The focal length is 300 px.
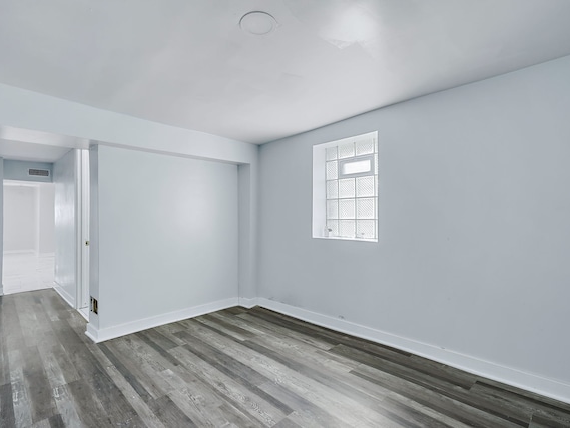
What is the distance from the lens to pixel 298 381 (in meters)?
2.45

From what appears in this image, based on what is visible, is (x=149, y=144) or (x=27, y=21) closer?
(x=27, y=21)

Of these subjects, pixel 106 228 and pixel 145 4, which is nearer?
pixel 145 4

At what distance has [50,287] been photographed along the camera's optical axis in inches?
220

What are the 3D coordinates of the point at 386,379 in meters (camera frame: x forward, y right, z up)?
(2.47, 0.82, -1.35)

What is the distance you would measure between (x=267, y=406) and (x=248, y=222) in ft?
8.92

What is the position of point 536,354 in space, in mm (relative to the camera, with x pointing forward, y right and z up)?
(2304, 1883, -1052)

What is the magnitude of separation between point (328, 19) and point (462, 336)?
269 cm

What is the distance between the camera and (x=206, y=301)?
167 inches

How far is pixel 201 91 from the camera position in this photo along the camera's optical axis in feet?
8.68

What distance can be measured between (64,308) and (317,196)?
405 cm

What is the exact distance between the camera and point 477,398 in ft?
7.24

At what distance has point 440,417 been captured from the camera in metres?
2.00

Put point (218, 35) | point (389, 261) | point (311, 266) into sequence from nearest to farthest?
point (218, 35)
point (389, 261)
point (311, 266)

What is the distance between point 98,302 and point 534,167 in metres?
4.28

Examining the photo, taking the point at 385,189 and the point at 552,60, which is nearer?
the point at 552,60

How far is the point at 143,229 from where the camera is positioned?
3.61m

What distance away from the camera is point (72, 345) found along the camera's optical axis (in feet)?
10.1

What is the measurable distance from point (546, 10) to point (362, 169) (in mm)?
2040

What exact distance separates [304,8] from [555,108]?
2013mm

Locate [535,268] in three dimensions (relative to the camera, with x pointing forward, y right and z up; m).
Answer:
(2.32, 1.89, -0.41)

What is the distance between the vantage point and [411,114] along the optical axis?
117 inches

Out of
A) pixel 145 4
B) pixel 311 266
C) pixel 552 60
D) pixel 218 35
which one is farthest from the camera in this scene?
pixel 311 266
